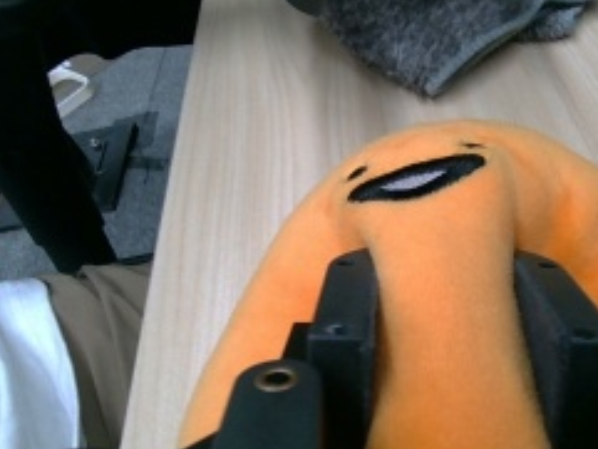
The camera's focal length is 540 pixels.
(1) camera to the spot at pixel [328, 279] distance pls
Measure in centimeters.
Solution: Roughly 9.4 cm.
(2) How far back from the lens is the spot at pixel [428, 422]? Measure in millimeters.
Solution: Roughly 79 mm.
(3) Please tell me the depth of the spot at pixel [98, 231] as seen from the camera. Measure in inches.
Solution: Roughly 20.9 in.
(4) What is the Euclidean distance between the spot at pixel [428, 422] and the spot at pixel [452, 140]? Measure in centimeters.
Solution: Roughly 10.0 cm.
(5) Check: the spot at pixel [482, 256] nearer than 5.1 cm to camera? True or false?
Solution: False.
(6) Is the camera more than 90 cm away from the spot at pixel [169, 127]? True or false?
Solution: True.
